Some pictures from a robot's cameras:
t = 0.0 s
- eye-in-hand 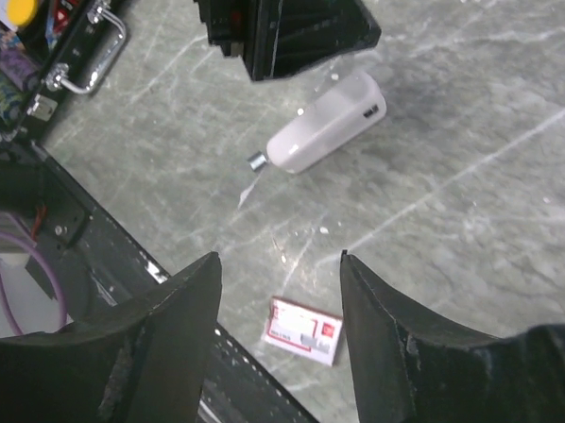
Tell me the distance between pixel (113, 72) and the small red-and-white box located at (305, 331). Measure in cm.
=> 38.2 cm
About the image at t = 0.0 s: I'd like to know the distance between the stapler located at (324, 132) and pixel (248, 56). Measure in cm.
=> 11.9 cm
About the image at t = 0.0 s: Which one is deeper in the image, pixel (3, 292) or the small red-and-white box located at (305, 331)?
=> pixel (3, 292)
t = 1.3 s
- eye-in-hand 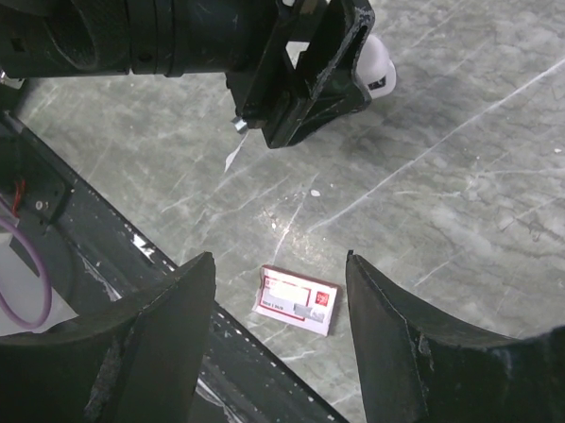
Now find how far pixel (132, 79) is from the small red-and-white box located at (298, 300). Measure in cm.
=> 28.5 cm
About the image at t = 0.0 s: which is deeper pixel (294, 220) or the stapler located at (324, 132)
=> pixel (294, 220)
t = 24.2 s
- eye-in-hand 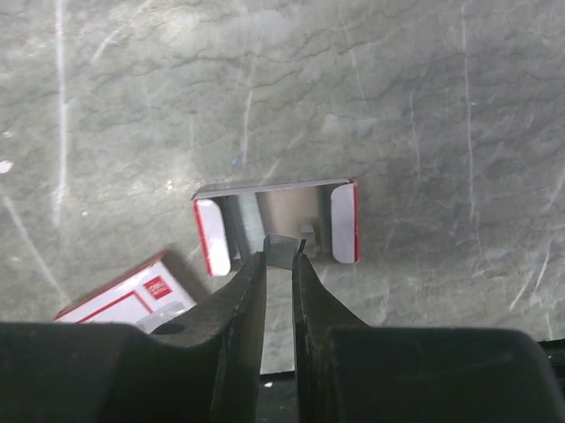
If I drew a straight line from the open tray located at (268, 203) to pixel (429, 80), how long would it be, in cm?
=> 8.3 cm
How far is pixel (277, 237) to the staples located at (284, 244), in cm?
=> 0.6 cm
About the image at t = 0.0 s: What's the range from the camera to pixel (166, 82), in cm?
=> 42.1 cm
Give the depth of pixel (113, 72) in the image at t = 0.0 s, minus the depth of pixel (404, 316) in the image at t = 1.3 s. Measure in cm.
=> 37.5 cm
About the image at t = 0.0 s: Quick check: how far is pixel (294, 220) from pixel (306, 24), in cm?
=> 18.5 cm
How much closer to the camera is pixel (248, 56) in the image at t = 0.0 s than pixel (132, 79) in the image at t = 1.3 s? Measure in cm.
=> 20.4 cm
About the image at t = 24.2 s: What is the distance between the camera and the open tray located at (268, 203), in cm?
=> 16.7 cm
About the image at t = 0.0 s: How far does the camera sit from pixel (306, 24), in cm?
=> 18.7 cm
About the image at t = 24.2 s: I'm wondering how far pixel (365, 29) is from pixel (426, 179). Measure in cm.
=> 6.7 cm
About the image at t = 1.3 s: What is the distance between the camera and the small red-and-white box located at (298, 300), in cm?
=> 29.6 cm
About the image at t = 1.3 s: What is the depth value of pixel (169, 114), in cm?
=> 37.0 cm
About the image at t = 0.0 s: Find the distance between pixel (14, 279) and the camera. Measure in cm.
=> 47.6 cm
